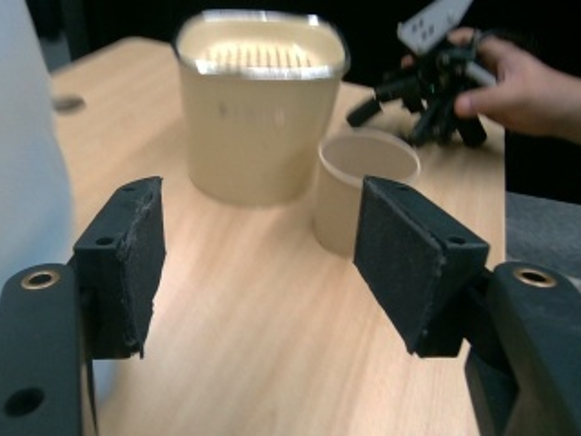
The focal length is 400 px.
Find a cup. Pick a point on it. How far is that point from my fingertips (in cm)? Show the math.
Where the fingertips would meet: pixel (269, 225), depth ≈ 11.2 cm
Cup: pixel (364, 151), depth ≈ 32.3 cm
Forward = object depth − fingertip depth = 32.3 − 11.2 = 21.1 cm
Right of the fingertips ≈ 9.6 cm
Down from the fingertips ≈ -5.7 cm
Total distance = √(forward² + right² + down²) = √(21.1² + 9.6² + (-5.7)²) = 23.9 cm
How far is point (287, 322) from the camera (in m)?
0.281
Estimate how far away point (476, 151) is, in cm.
46.3
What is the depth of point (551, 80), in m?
0.369
